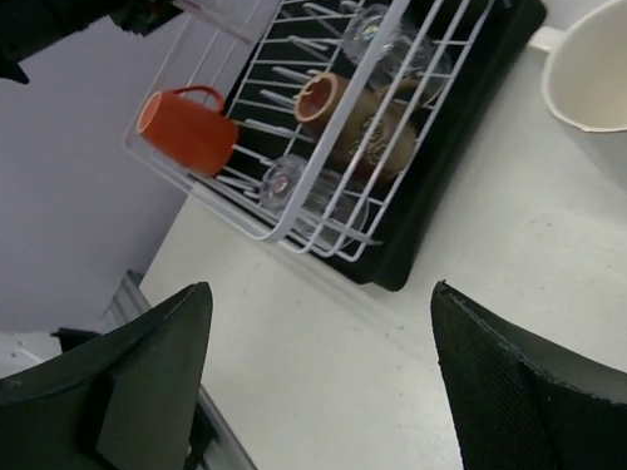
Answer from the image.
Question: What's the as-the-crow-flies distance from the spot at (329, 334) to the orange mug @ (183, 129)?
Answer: 11.7 in.

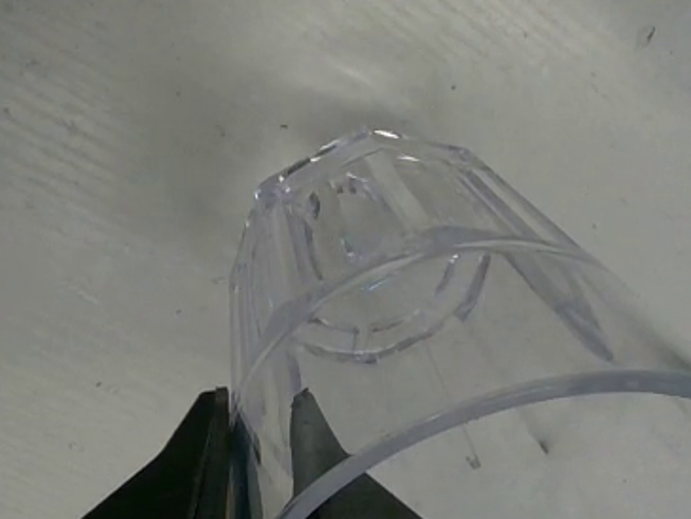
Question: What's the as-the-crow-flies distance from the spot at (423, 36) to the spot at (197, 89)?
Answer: 2.2 in.

